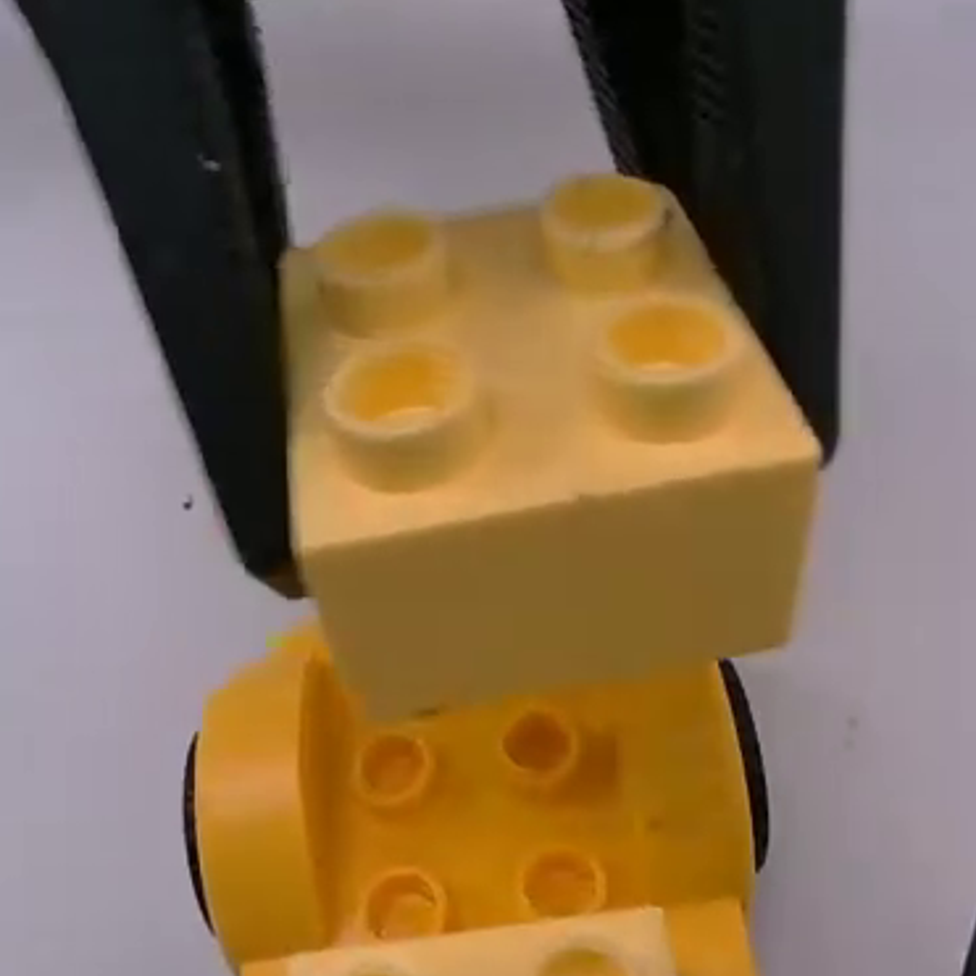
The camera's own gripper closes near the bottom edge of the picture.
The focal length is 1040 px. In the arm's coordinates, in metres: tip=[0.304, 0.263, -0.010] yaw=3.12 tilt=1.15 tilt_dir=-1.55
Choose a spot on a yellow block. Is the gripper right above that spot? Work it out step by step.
Yellow block: at (561, 577)
Where the gripper would land: (465, 953)
Offset right in the picture ~ 0.011 m
Offset up in the picture ~ 0.007 m
Picture right, in the arm's axes = (cos(yaw), sin(yaw)) = (cos(3.12), sin(3.12)) = (-1.000, 0.022)
Picture up, in the arm's axes = (-sin(yaw), cos(yaw)) = (-0.022, -1.000)
Move = offset right * picture right + offset up * picture up = 0.011 * (-1.000, 0.022) + 0.007 * (-0.022, -1.000) = (-0.011, -0.007) m
Goal = tip + move = (0.304, 0.263) + (-0.011, -0.007) = (0.293, 0.256) m
Distance to move = sqrt((-0.011)**2 + (-0.007)**2) = 0.013 m
Lined up (within 0.02 m)? 0.013 < 0.02, so yes
